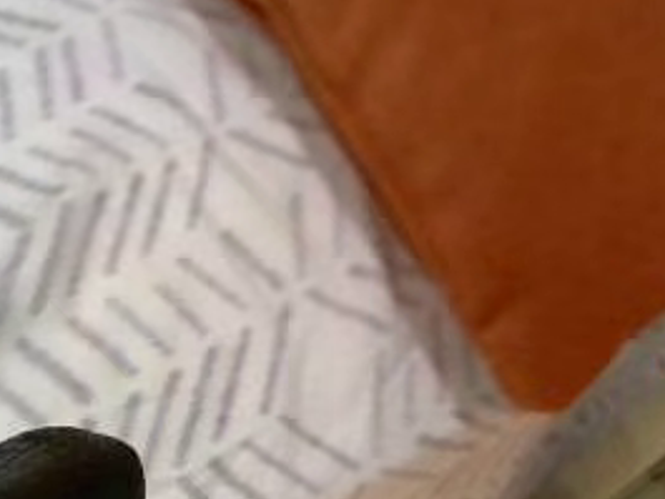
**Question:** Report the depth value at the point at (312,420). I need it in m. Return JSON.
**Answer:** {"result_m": 0.34}

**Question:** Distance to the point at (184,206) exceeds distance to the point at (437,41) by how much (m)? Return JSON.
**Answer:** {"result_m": 0.05}

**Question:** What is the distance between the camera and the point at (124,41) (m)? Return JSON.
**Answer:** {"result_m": 0.39}

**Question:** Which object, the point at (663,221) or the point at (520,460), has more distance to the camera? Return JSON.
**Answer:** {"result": "point at (520,460)"}

